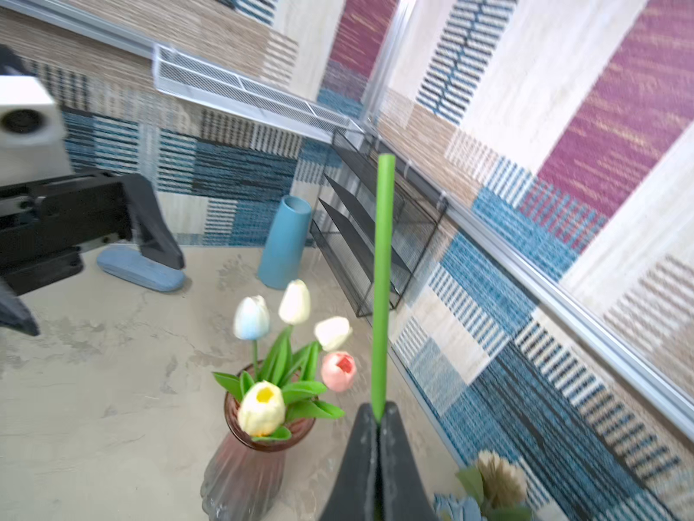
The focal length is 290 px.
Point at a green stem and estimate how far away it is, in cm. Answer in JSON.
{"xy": [385, 159], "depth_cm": 7.3}
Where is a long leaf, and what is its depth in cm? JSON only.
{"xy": [229, 380], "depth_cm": 29.4}
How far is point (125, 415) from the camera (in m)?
0.436
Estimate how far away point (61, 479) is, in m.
0.363
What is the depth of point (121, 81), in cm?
56.1
